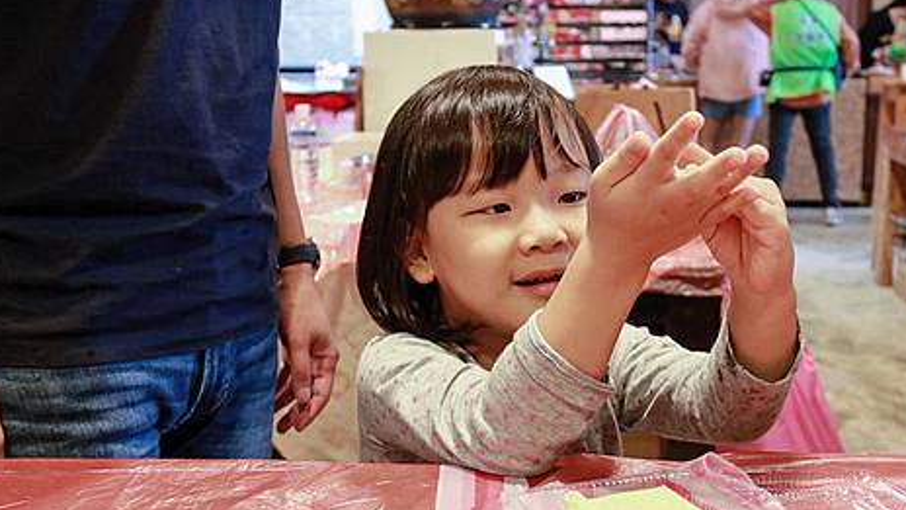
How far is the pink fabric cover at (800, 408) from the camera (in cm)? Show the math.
Endpoints: (725, 448), (842, 448)
Real size ≈ 22.7 cm
Size in pixels = 842 − 725 = 117 px
Focal length ≈ 1200 px
Depth = focal length × real size ÷ size in pixels = 1200 × 22.7 ÷ 117 = 232.8 cm
